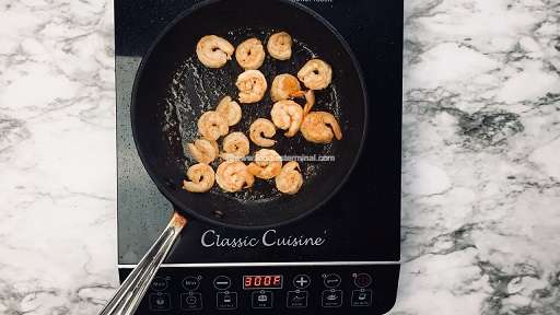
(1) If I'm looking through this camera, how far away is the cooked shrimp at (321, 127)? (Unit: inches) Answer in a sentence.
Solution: The cooked shrimp at (321, 127) is at a depth of 35.1 inches.
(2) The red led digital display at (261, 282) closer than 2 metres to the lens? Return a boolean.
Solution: True
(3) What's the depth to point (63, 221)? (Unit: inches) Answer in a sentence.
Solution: The z-distance from the camera to point (63, 221) is 35.7 inches.
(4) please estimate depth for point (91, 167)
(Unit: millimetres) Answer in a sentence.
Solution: From the viewpoint of this photo, point (91, 167) is 900 millimetres away.
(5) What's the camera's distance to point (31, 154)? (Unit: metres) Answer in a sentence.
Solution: Point (31, 154) is at a depth of 0.899 metres.
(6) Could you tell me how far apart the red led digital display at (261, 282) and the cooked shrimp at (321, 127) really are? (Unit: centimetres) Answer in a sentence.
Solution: The estimated distance from the cooked shrimp at (321, 127) to the red led digital display at (261, 282) is 16.7 centimetres.
